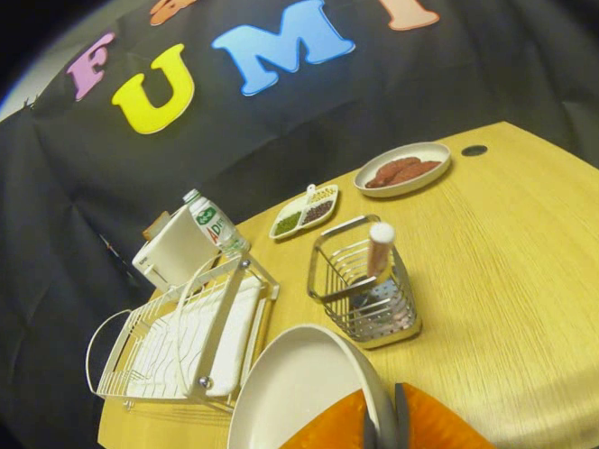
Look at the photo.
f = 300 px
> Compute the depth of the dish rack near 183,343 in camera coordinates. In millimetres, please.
470
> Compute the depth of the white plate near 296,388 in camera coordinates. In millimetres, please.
202
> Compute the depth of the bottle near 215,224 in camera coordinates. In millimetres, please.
617
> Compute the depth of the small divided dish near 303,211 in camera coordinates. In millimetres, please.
640
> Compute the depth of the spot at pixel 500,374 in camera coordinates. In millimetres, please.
160
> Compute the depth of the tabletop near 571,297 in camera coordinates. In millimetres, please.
170
